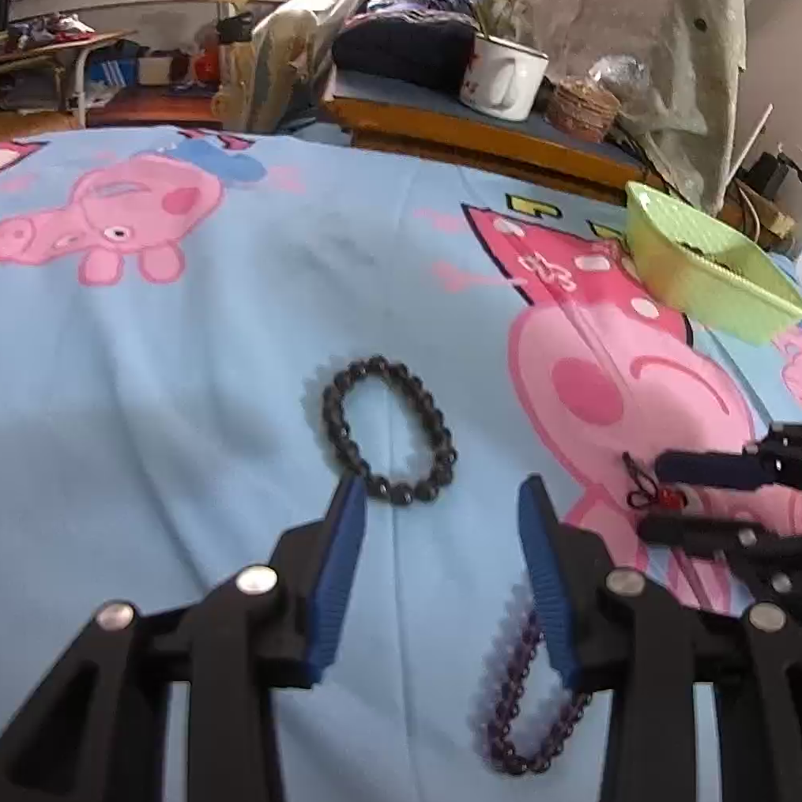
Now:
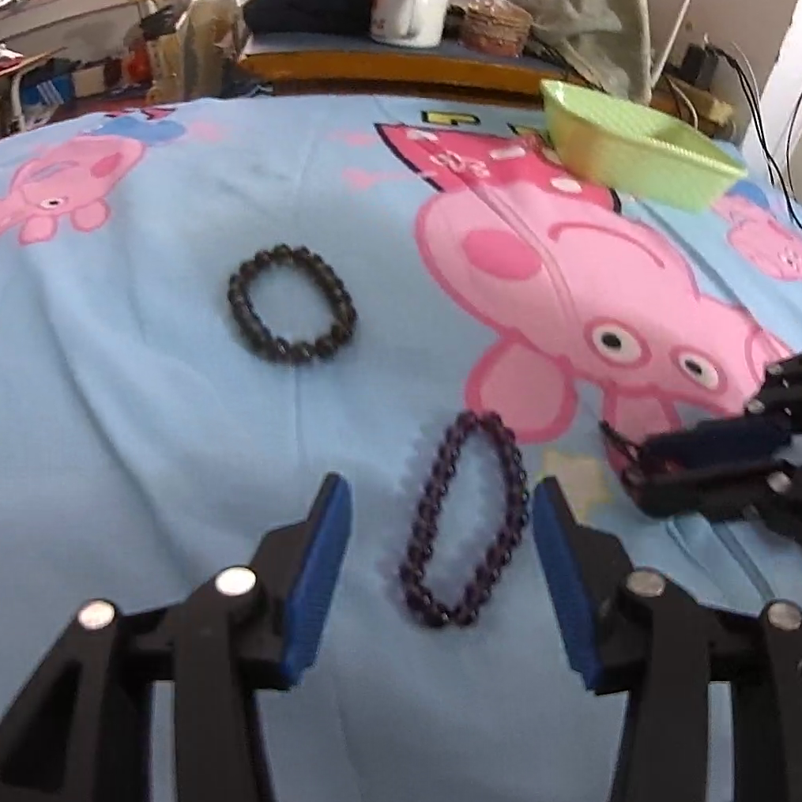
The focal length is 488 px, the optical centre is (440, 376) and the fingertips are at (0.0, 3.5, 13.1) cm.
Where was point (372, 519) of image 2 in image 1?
[466, 676]
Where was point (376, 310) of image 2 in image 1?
[469, 440]
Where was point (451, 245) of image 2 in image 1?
[542, 375]
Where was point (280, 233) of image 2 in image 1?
[372, 335]
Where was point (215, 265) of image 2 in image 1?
[301, 362]
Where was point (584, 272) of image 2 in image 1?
[661, 420]
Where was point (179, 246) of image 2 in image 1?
[262, 328]
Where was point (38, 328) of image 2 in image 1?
[102, 403]
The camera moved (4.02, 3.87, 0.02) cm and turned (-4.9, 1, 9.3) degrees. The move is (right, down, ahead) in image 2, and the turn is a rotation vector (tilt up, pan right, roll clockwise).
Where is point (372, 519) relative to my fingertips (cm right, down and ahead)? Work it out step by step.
Same point in image 1: (466, 676)
Lens distortion: too large to triangulate
Depth ≈ 14.1 cm
Right of the camera ≈ -2.0 cm
Down from the camera ≈ 4.3 cm
From the fingertips = (right, down, depth) − fingertips = (-2.0, 4.3, 14.1) − (0.0, 3.5, 13.1) = (-2.0, 0.8, 1.0) cm
Is that point where the fingertips would close? maybe
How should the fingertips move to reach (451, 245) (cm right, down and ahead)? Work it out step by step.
Same point in image 1: (542, 375)
Lens distortion: small
Corrected for the turn = (542, 375) rotated by (4.9, -1, -9.3) degrees = (529, 318)
Disparity in x = 529 − 451 = 78 px
Pixels from centre = 529 − 440 = 89 px
Depth = (focal length × move right − pixels from centre × move ahead) ÷ disparity = (488 × 4.02 − 89 × 0.02) ÷ 78 = (1961.76 − 1.78) ÷ 78 = 1959.98 ÷ 78 = 25.1 cm
Right of the camera ≈ 0.6 cm
Down from the camera ≈ -6.9 cm
From the fingertips = (right, down, depth) − fingertips = (0.6, -6.9, 25.1) − (0.0, 3.5, 13.1) = (0.6, -10.4, 12.0) cm
Is that point where the fingertips would close? no
